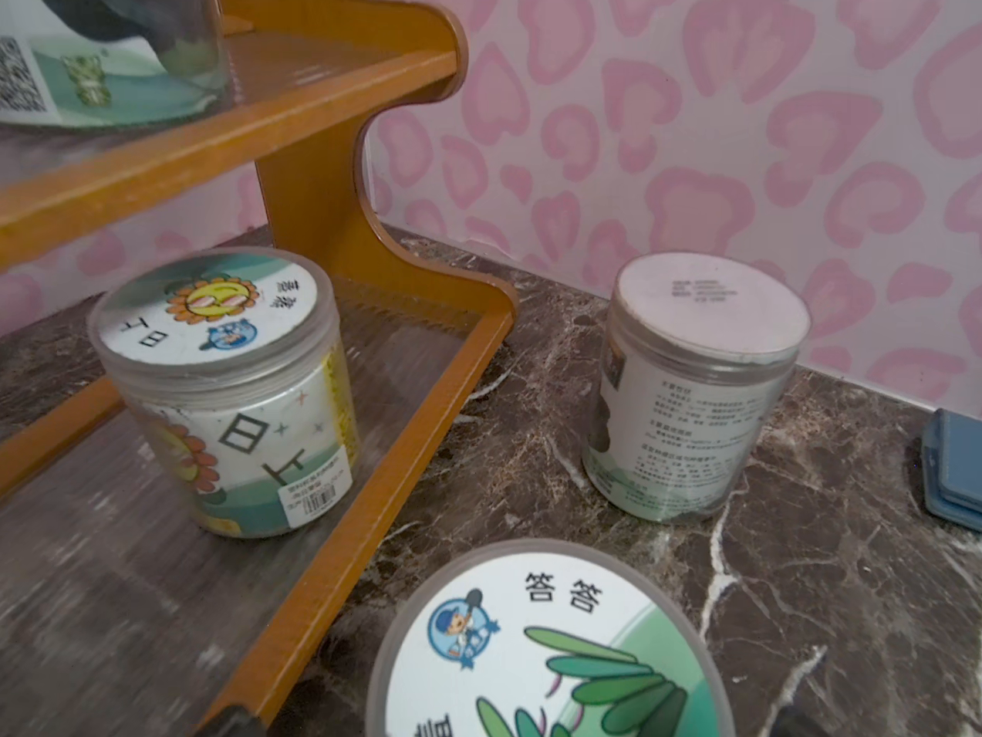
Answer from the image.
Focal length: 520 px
The white-lidded jar at (708, 326) measures 0.07 metres across.
The white-lidded jar at (708, 326) lies at roughly 0.21 metres from the camera.
